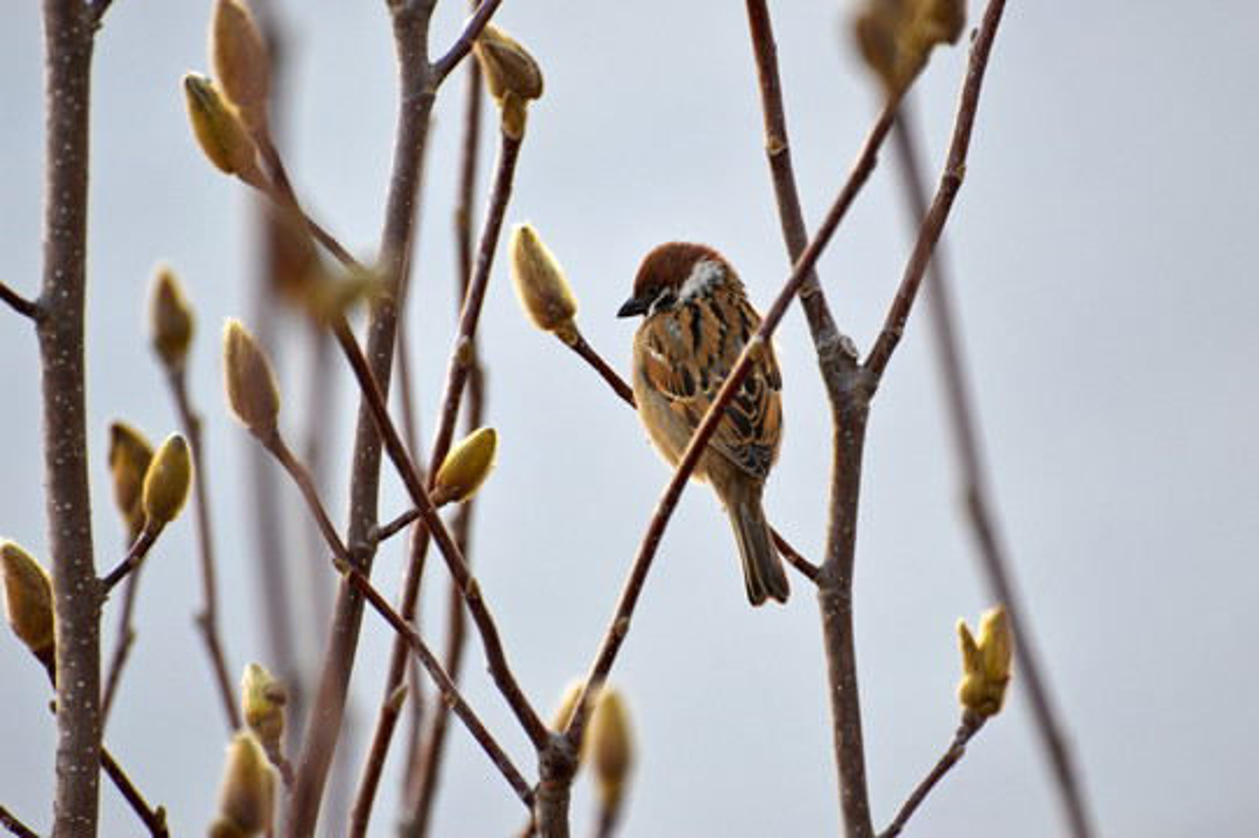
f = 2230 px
true distance the thin twig at (710, 427) to the vertical branch at (208, 548) (cm) ... 21.5
less depth (the vertical branch at (208, 548) vs the fuzzy bud at (610, 748)) ... fuzzy bud
the thin twig at (710, 427) depth estimate (cm) ... 75.6
estimated depth of point (77, 541) (cm) ... 77.4
